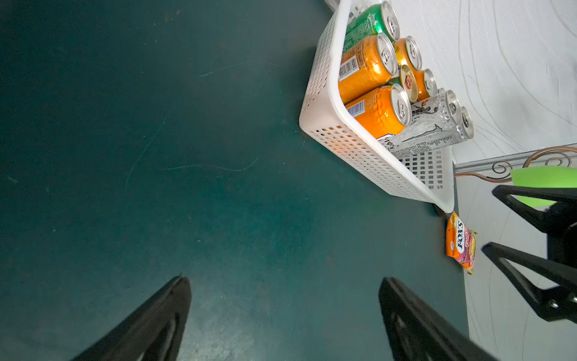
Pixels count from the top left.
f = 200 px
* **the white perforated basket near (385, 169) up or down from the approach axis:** Down
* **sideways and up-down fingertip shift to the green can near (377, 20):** 12.8 cm right / 14.0 cm up
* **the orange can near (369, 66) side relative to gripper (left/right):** Right
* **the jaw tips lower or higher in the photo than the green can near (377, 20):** Lower
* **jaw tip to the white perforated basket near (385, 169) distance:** 27.7 cm
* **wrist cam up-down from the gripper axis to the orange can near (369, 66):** 8.7 cm up
